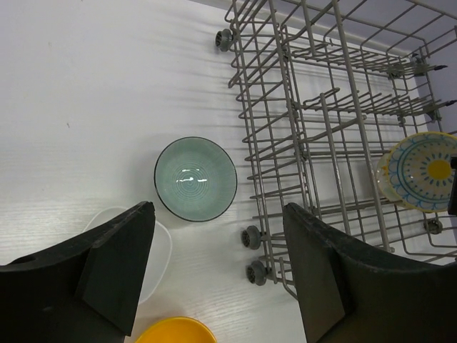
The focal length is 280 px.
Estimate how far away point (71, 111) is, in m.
0.365
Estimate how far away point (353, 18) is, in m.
0.525
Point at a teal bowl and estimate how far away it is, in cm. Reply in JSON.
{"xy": [196, 182], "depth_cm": 40.1}
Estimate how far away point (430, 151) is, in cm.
42.2
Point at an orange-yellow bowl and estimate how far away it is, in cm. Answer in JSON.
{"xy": [176, 329], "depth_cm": 33.0}
